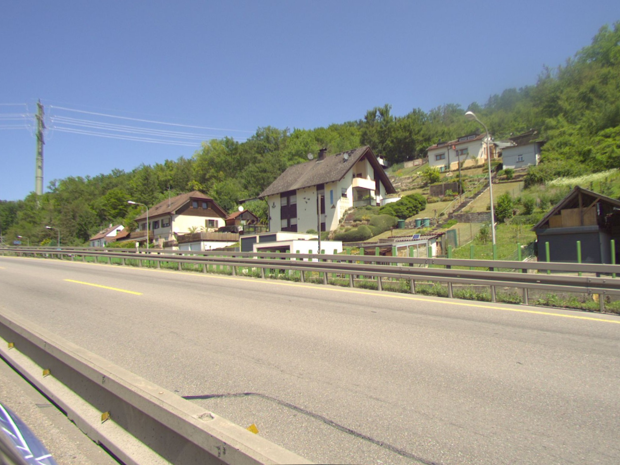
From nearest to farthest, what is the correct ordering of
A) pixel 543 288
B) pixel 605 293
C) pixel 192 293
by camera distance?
pixel 605 293 → pixel 543 288 → pixel 192 293

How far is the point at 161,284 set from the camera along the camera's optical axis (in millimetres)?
12811

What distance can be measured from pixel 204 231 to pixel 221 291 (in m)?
51.8

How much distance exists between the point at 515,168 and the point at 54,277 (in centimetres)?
5421

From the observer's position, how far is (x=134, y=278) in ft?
49.2

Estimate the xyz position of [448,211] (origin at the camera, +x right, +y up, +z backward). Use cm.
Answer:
(1542, 226, -4279)

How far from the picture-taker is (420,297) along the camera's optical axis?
9225mm

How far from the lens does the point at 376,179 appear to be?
49803 mm

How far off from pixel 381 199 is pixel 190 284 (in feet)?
132

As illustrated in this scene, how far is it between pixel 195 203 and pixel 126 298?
52.5 m

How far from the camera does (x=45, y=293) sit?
35.9 ft

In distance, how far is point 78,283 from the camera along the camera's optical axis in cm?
1324

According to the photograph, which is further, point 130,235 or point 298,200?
point 130,235

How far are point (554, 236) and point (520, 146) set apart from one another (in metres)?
36.0

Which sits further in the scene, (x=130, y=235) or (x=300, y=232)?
(x=130, y=235)

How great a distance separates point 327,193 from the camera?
1752 inches

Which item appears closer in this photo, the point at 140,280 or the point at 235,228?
the point at 140,280

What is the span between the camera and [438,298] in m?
9.23

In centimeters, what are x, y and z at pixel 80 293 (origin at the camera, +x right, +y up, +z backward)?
(-652, -167, -1114)

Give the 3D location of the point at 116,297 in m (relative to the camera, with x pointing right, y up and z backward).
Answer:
(-5.03, -1.63, -10.18)

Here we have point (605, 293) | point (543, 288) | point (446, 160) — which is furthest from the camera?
point (446, 160)

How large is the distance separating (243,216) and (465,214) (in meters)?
35.7

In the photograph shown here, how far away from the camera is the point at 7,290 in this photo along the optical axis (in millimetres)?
11684
